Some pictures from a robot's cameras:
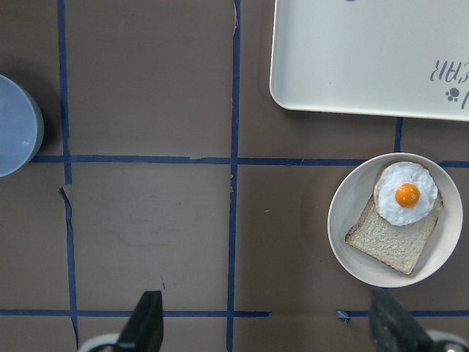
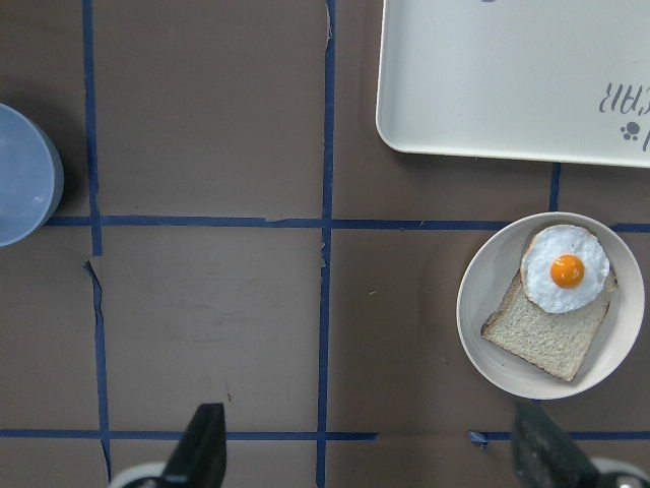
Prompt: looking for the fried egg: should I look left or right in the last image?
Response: Right

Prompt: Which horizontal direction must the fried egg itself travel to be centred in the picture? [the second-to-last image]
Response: Left

